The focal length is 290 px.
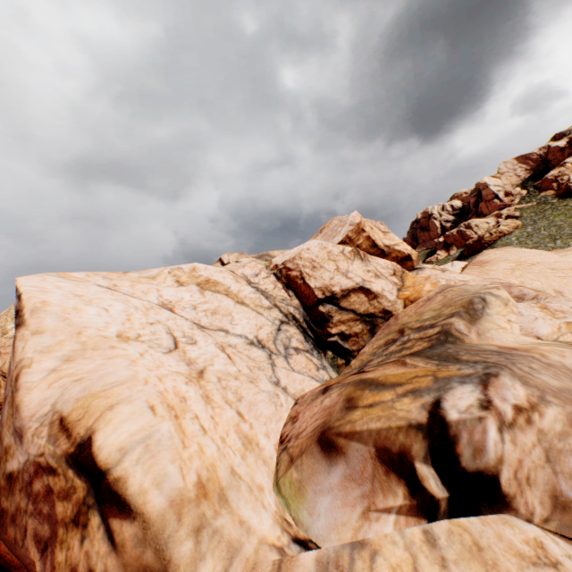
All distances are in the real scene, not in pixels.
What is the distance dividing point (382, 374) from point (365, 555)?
412cm

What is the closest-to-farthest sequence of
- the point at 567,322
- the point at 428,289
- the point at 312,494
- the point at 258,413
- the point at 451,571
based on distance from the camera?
1. the point at 451,571
2. the point at 312,494
3. the point at 258,413
4. the point at 567,322
5. the point at 428,289

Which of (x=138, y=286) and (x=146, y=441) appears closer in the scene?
(x=146, y=441)

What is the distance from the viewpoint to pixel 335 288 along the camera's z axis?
56.6 ft

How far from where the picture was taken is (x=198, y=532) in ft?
14.4

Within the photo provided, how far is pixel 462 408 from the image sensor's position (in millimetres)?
5281

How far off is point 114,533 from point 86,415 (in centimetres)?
224

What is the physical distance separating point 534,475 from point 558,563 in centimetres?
115

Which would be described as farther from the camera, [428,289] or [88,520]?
[428,289]

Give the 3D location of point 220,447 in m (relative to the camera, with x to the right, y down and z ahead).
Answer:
(-1.52, 3.73, 6.61)

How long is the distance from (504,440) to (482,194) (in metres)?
85.9

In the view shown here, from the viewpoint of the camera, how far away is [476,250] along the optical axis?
61594 millimetres

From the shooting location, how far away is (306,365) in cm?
1470

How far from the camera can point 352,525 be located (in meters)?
5.54

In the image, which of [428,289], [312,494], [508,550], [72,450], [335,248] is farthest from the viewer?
[335,248]

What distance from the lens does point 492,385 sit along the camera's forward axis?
5570 millimetres

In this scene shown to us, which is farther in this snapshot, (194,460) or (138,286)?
(138,286)

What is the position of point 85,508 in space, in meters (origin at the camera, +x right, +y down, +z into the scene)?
(-3.52, 3.91, 5.02)

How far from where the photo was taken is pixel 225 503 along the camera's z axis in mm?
5188

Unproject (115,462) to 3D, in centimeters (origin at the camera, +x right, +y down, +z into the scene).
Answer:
(-305, 316, 512)

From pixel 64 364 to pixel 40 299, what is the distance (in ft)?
8.25

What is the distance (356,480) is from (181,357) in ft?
21.7

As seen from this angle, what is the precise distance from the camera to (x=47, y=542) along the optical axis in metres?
5.43
